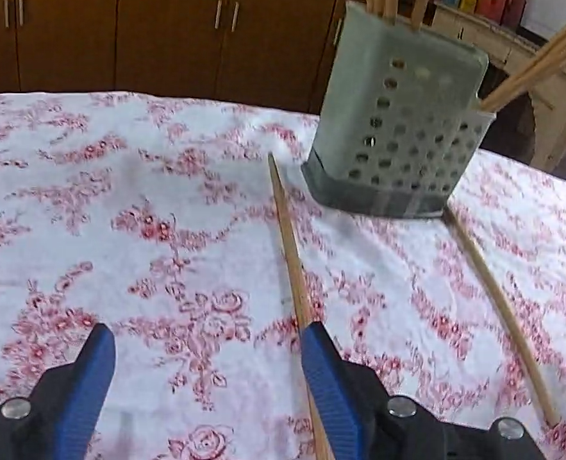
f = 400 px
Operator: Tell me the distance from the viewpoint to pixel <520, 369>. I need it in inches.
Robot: 8.8
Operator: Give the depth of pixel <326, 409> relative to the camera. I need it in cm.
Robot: 9.5
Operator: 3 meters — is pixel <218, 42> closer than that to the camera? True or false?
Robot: true
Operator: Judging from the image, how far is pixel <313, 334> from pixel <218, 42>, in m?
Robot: 1.378
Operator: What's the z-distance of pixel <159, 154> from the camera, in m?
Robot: 0.298
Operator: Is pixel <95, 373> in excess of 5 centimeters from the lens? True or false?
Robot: true
